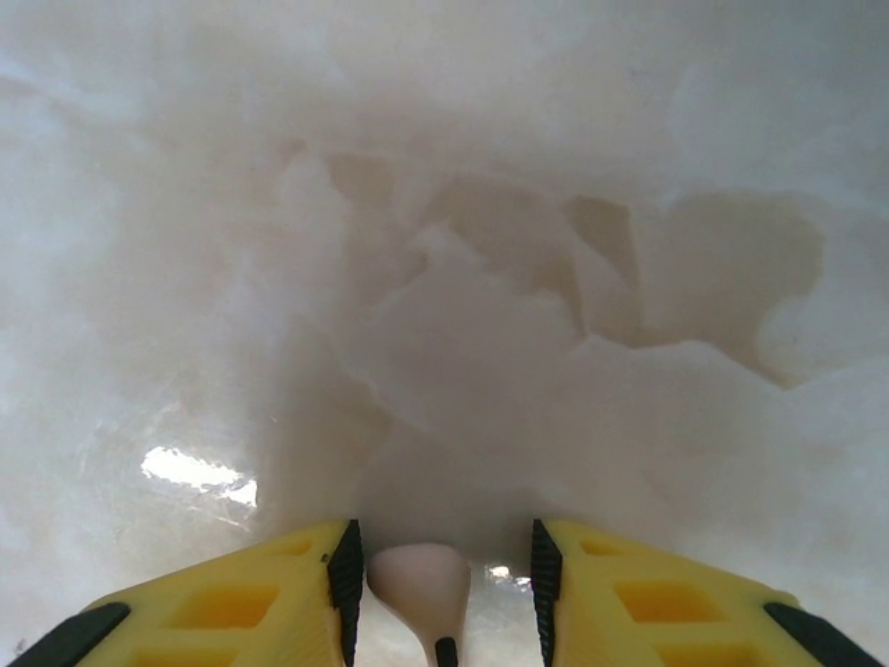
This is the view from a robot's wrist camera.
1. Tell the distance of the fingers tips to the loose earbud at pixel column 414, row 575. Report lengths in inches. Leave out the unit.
0.4
